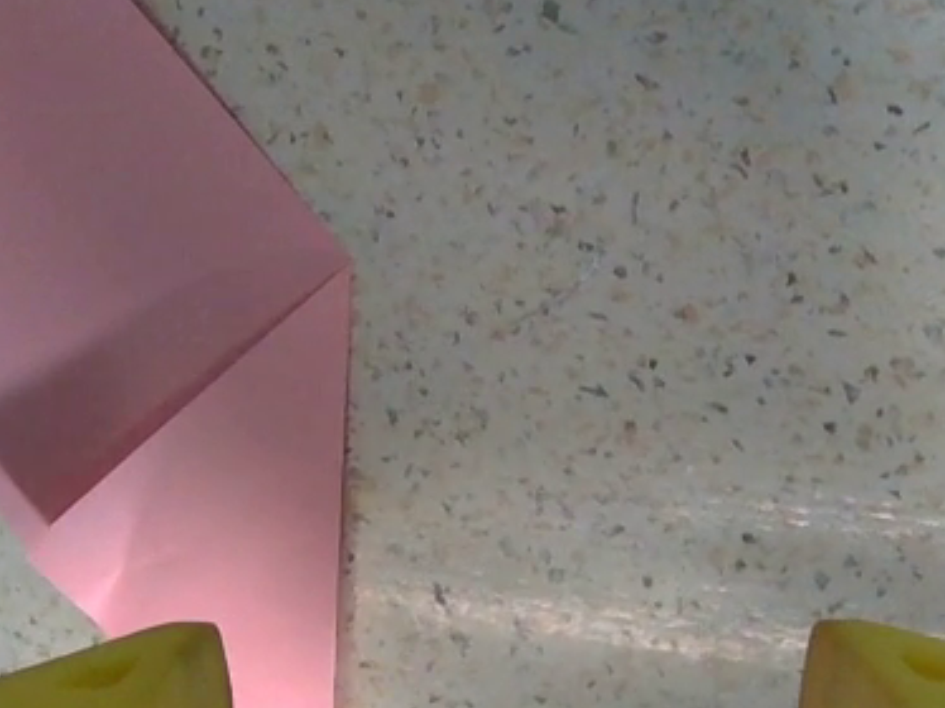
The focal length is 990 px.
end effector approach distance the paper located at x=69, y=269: 13.1 centimeters
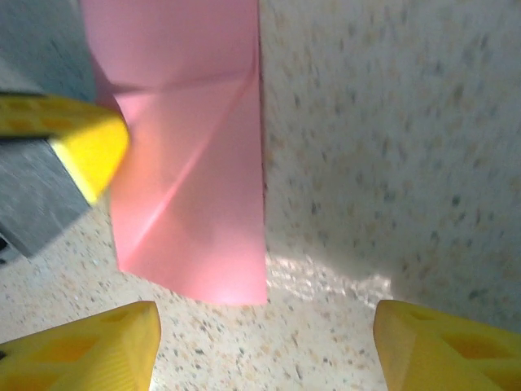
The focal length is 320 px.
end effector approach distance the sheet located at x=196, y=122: 6.7 centimeters
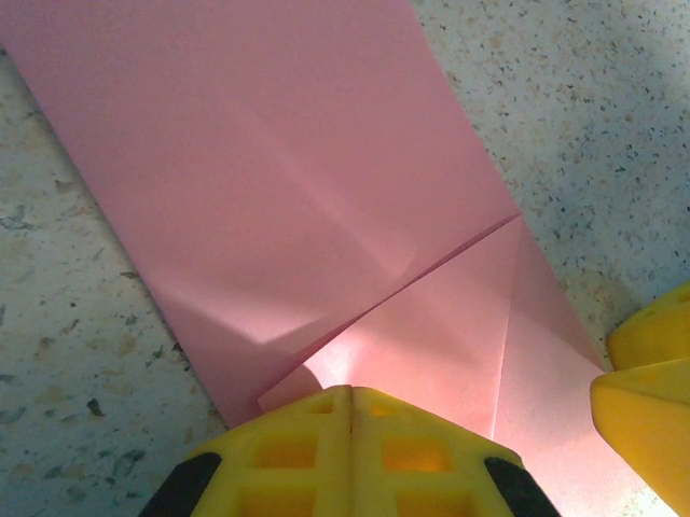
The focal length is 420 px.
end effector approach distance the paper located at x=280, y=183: 2.8 centimeters
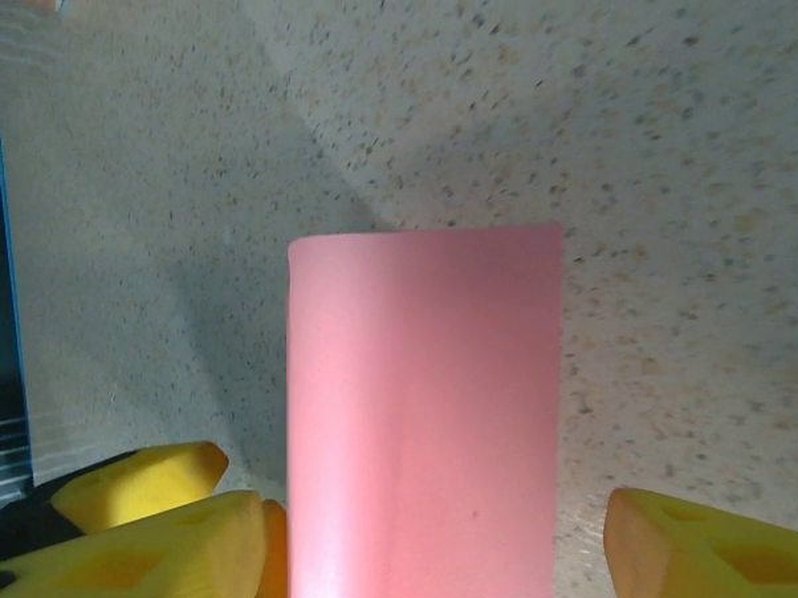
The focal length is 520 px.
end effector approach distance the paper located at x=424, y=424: 7.2 centimeters
